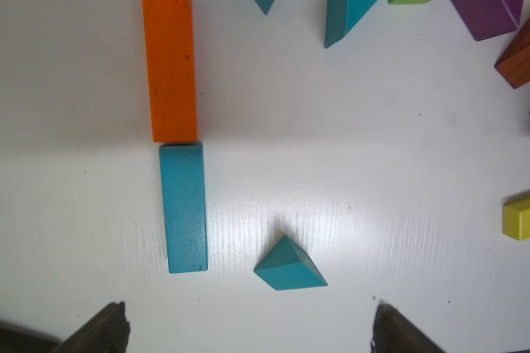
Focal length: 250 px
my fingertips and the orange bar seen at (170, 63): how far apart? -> 5.6 inches.
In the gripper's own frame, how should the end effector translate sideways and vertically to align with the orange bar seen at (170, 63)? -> 2.0 inches left, then 2.9 inches up.
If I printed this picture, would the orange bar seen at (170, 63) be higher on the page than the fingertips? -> Yes.
